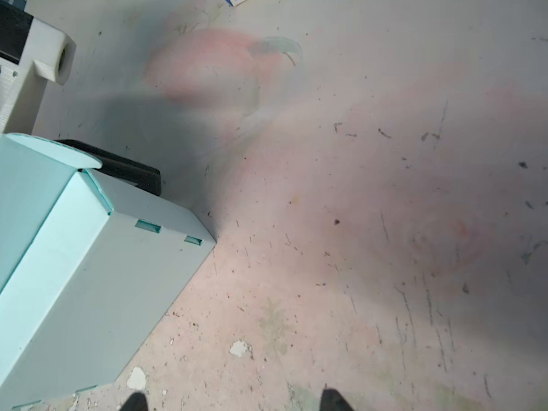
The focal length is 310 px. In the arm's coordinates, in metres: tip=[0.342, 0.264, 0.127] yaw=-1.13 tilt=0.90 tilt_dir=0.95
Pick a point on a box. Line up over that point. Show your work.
Box: at (62, 265)
Where the gripper would land: (323, 367)
Offset right in the image: about -0.119 m
Offset up in the image: about 0.054 m
Image right, in the arm's axes = (cos(yaw), sin(yaw)) = (cos(-1.13), sin(-1.13)) = (0.427, -0.904)
Image up, in the arm's axes = (-sin(yaw), cos(yaw)) = (0.904, 0.427)
Move = offset right * image right + offset up * image up = -0.119 * (0.427, -0.904) + 0.054 * (0.904, 0.427) = (-0.002, 0.131) m
Goal = tip + move = (0.342, 0.264) + (-0.002, 0.131) = (0.340, 0.395) m
Distance to move = sqrt((-0.002)^2 + 0.131^2) = 0.131 m
Already lined up (within 0.02 m)? 0.131 >= 0.02, so no
